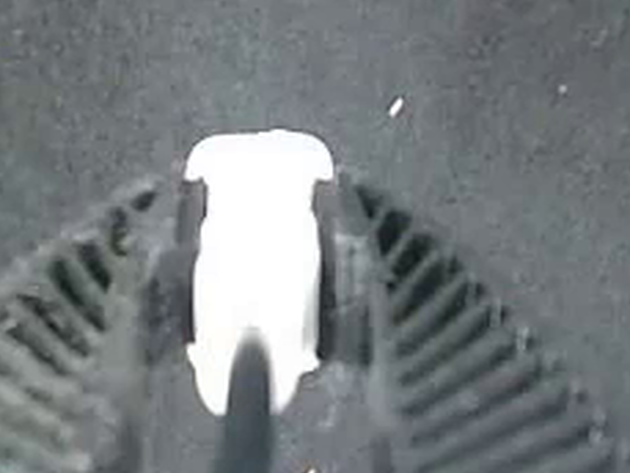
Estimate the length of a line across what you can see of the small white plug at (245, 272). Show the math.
Physical size ≈ 1.3 cm
Endpoints: (192, 273), (321, 271)
Apparent size = sqrt((321 - 192)^2 + (273 - 271)^2) = 129 px
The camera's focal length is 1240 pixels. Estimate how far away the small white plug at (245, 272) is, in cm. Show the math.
Depth = focal length * physical size / apparent size = 1240 * 1.3 / 129 = 12.5 cm
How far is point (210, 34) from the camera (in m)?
0.175
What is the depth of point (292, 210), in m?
0.127
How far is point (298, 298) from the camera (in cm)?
12.1
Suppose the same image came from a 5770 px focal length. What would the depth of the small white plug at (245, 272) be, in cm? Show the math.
Depth = focal length * physical size / apparent size = 5770 * 1.3 / 129 = 58.1 cm
